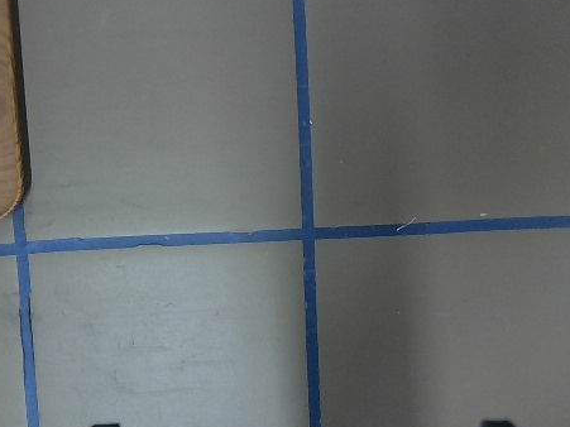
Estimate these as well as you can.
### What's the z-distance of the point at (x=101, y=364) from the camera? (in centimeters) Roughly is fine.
49 cm

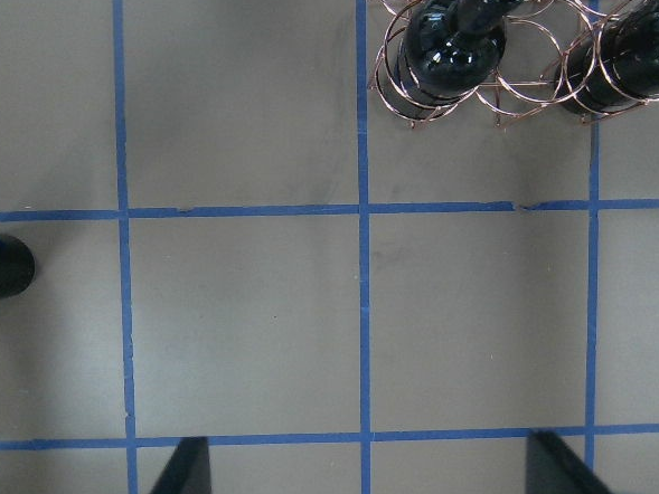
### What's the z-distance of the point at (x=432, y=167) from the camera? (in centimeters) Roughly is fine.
53 cm

